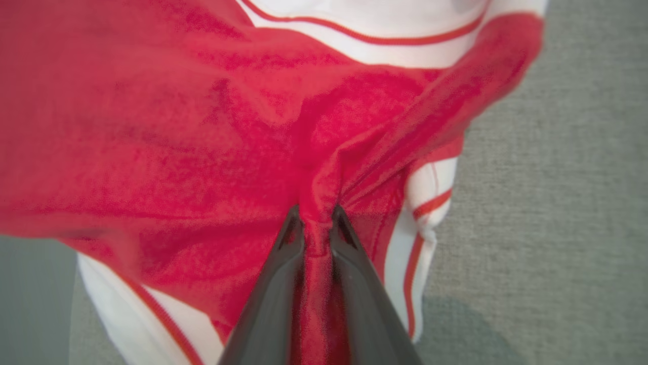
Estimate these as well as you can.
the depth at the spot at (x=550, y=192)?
3.5in
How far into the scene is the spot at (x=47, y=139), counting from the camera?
5.4in
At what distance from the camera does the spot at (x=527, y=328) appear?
3.3in
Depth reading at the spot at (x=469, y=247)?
3.6in
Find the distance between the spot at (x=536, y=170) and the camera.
3.6in
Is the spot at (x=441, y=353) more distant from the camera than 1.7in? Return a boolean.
true
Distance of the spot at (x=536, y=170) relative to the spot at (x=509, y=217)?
0.8in
